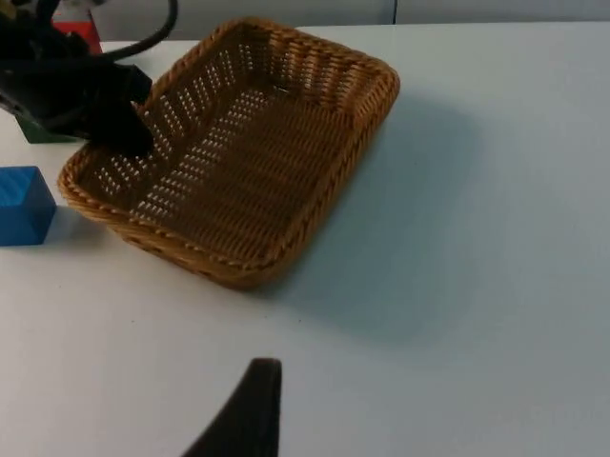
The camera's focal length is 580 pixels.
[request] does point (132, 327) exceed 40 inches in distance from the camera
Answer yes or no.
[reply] no
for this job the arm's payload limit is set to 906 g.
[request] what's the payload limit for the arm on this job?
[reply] 906 g
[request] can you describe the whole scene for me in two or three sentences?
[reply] an empty brown woven basket is on a white tabletop, with a black robot gripper at its left side. a blue block sits to the left of the basket, and parts of a green and a red object show behind the gripper. the right side of the table is clear apart from a soft shadow.
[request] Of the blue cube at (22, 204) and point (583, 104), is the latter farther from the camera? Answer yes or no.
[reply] yes
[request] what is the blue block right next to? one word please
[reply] basket
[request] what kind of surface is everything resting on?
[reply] it's a plain white tabletop.
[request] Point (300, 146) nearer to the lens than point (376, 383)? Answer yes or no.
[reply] no
